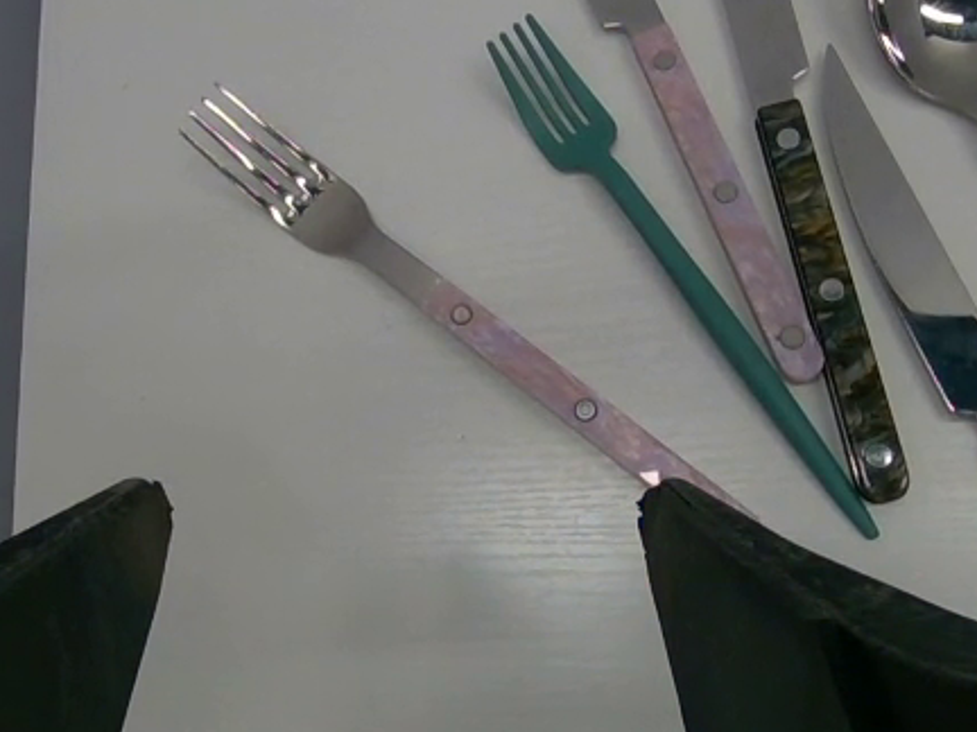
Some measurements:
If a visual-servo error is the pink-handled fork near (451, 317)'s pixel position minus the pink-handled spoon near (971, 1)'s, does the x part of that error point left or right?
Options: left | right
left

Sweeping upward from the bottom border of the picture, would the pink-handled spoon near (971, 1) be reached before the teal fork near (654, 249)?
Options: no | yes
no

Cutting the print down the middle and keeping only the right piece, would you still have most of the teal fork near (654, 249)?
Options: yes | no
yes

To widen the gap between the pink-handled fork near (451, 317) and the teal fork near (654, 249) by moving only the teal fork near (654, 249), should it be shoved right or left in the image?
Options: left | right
right

